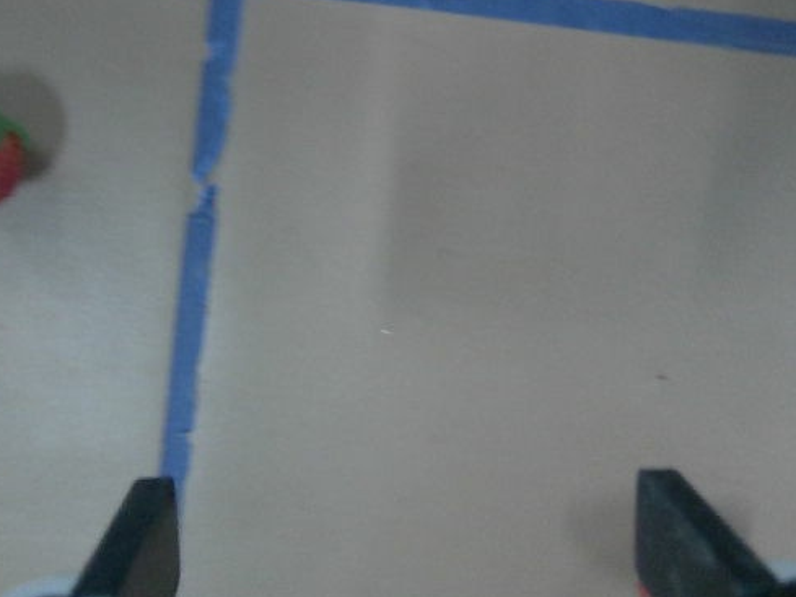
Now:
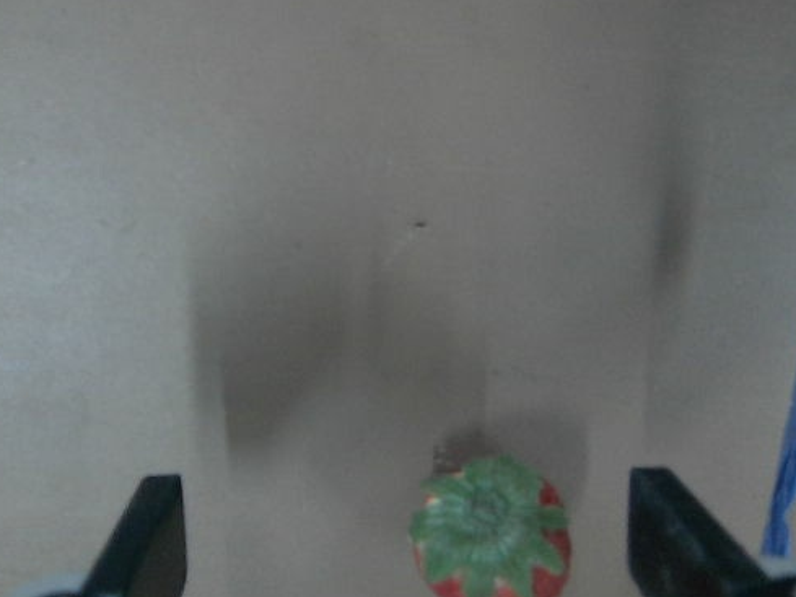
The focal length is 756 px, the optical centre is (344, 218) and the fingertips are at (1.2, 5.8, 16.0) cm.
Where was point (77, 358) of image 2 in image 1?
[496, 467]
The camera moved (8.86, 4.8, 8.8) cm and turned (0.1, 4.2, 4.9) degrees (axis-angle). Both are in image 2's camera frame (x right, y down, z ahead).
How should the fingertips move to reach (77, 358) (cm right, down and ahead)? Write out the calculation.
In image 1: (496, 467)
Lens distortion: small
Corrected for the turn = (496, 467) rotated by (-0.1, -4.2, -4.9) degrees = (460, 454)
Parallax in x = 460 - 77 = 383 px
Pixels from centre = 460 - 344 = 116 px
Depth = (focal length · move right - pixels from centre · move ahead) / parallax = (756 · 8.86 - 116 · 8.8) / 383 = (6698.16 - 1020.8) / 383 = 5677.36 / 383 = 14.8 cm
Right of the camera = (x - centre x) · depth / focal length = (77 - 344) · 14.8 / 756 = -5.2 cm
Down from the camera = (y - centre y) · depth / focal length = (358 - 218) · 14.8 / 756 = 2.7 cm
Offset = (right, down, depth) - fingertips = (-5.2, 2.7, 14.8) - (1.2, 5.8, 16.0) = (-6.4, -3.1, -1.2) cm
Between the fingers? no
